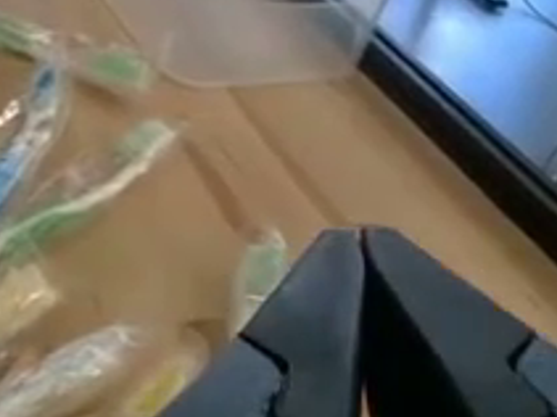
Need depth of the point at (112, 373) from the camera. Roughly 276 mm
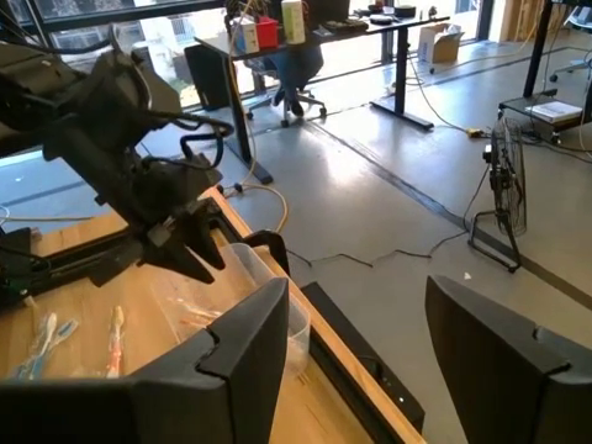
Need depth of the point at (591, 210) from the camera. Roughly 2055 mm
